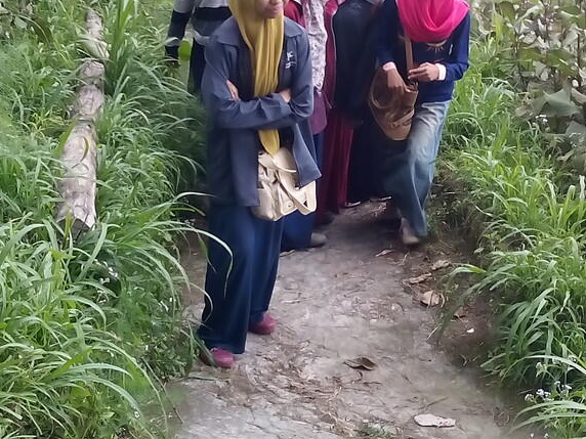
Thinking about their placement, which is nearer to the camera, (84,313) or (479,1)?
(84,313)

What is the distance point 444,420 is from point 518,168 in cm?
158

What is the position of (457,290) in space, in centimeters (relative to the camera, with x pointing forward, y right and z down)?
(456, 77, 33)

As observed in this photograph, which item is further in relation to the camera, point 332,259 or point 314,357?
point 332,259

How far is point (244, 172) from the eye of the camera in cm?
384

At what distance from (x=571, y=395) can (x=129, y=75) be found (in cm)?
283

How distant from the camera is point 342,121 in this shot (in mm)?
5149

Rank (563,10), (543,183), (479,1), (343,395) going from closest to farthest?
1. (343,395)
2. (543,183)
3. (563,10)
4. (479,1)

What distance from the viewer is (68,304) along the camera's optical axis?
325 cm

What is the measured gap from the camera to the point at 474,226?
4.86m

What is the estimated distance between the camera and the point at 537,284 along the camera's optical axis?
4.00 meters

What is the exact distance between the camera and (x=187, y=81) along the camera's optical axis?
529 centimetres

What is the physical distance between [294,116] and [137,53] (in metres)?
1.68

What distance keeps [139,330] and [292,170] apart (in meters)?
0.89

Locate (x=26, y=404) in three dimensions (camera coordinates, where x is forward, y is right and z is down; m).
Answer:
(2.80, -0.74, 0.51)

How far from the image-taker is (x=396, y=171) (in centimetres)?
492

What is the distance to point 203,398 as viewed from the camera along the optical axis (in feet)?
12.1

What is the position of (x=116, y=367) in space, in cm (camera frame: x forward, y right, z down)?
(296, -52, 44)

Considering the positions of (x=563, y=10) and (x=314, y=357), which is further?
(x=563, y=10)

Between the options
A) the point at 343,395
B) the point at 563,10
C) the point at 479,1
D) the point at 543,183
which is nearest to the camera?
the point at 343,395

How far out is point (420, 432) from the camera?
12.0 feet

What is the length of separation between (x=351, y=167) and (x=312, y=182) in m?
1.41

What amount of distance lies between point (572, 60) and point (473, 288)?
1.69 metres
